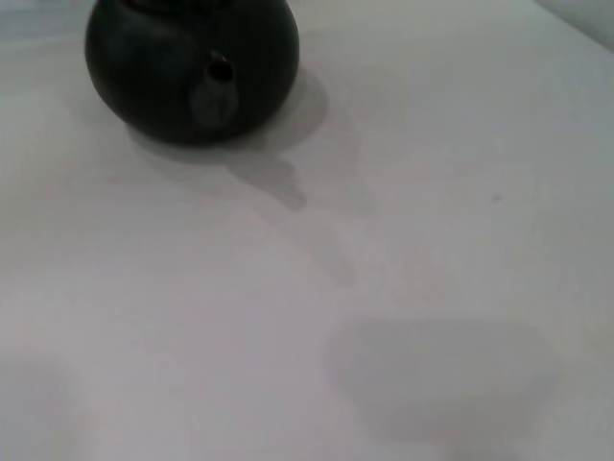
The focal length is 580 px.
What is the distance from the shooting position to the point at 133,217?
33.4 cm

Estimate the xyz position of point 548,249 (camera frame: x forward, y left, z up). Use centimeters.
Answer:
(31.1, -12.5, -0.9)

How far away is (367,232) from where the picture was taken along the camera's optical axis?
32.2 cm

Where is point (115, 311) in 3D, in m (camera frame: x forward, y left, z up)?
(0.289, 0.098, -0.039)

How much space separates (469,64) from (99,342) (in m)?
0.322

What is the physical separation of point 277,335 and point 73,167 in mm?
182

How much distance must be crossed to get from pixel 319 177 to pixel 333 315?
102 millimetres

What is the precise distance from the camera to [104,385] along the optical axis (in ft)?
0.858

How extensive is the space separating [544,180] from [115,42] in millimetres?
259

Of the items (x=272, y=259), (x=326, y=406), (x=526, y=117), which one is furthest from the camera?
(x=526, y=117)

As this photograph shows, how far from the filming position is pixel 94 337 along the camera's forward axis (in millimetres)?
279

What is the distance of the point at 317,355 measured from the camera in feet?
0.884

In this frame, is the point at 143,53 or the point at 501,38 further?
the point at 501,38

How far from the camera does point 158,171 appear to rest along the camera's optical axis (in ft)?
1.184

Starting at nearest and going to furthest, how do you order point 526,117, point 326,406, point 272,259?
point 326,406 < point 272,259 < point 526,117

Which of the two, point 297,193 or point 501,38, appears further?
point 501,38

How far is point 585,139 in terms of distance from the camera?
37.2 cm

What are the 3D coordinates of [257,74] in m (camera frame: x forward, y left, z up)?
(0.333, 0.032, 0.090)

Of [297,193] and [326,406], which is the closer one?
[326,406]

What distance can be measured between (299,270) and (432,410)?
9.7 centimetres

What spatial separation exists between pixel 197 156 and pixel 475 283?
189 mm

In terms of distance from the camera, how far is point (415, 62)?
44.0 cm

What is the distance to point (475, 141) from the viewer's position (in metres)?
0.374
